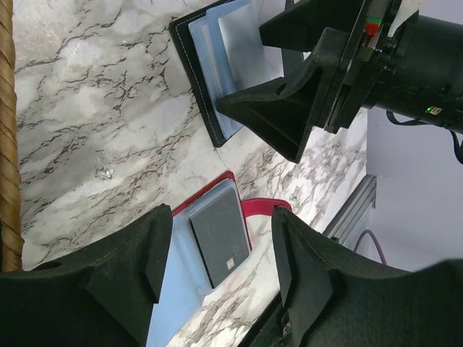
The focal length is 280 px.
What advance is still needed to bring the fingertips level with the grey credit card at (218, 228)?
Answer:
Approximately 1.9 inches
